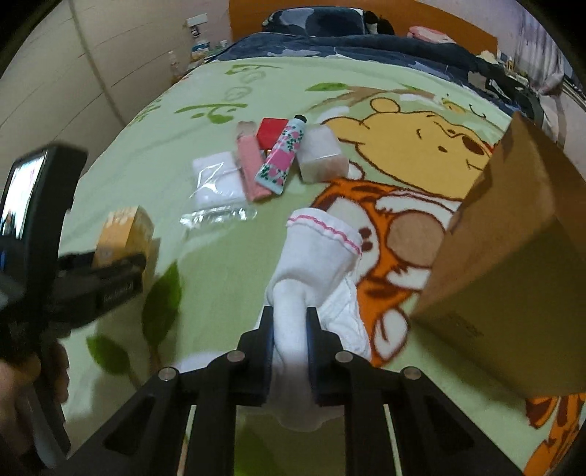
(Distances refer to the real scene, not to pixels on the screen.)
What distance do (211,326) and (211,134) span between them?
1.054 feet

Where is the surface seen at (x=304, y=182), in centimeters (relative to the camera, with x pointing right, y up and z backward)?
(2.1, 8.8, -27.2)

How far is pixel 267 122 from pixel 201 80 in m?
0.520

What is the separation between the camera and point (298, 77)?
0.455 metres

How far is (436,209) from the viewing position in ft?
0.766

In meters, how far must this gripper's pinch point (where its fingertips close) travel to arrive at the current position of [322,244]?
0.045

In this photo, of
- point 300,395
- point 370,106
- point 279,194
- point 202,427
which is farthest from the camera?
point 370,106

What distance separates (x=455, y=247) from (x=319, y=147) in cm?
19.6

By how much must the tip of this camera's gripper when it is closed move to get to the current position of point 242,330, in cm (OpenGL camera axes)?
(-4.3, -3.5, -6.7)

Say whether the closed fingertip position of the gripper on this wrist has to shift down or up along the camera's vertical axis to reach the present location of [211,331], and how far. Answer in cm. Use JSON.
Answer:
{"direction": "down", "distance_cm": 3.9}

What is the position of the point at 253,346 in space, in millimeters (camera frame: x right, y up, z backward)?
(-14, -38, -85)

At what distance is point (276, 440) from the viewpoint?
14.3 centimetres

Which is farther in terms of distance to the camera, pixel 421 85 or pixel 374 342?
pixel 421 85

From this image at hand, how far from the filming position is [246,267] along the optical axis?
0.226 metres

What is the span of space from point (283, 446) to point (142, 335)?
182 mm

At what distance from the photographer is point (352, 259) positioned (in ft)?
0.433

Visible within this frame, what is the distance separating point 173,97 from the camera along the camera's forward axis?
1.571 ft

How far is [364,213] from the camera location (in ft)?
0.795

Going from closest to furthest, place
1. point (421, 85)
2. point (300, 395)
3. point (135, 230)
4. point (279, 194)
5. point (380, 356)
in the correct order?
1. point (300, 395)
2. point (380, 356)
3. point (135, 230)
4. point (279, 194)
5. point (421, 85)

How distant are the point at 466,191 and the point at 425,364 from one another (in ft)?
0.804

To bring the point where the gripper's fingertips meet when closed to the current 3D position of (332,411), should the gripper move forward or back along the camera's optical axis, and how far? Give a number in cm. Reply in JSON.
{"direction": "back", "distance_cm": 4.5}

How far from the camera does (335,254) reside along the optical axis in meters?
0.129

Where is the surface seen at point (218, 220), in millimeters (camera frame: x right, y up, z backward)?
(-82, 37, -254)

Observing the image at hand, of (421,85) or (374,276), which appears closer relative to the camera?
(374,276)

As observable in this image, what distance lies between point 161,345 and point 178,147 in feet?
1.061

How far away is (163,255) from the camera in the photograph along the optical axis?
9.48 inches
